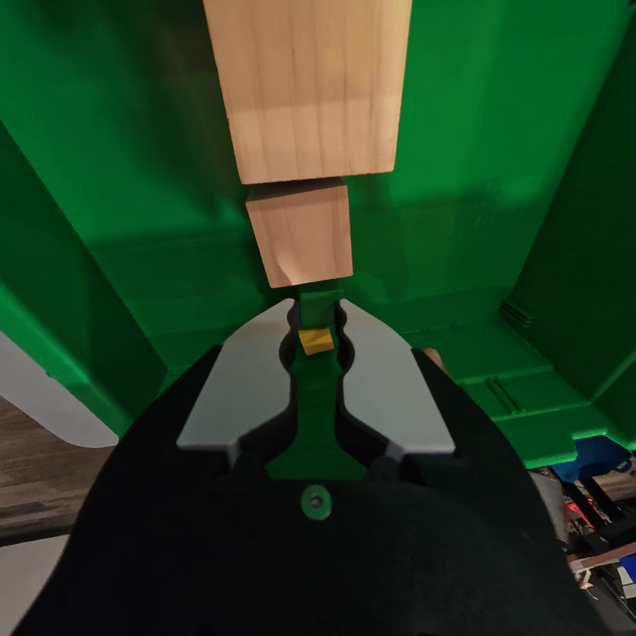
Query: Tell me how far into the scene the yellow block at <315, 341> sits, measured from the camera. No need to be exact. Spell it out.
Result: Seventeen centimetres
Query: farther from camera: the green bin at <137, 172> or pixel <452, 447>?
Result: The green bin at <137, 172>
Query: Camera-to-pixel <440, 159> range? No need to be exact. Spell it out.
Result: Fourteen centimetres
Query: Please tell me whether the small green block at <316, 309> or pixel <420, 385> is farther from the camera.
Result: The small green block at <316, 309>
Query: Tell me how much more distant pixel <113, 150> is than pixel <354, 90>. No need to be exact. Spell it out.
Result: Four centimetres
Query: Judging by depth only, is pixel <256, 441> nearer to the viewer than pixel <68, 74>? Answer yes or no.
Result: Yes
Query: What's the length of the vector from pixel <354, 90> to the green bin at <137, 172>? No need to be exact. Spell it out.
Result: Ten centimetres
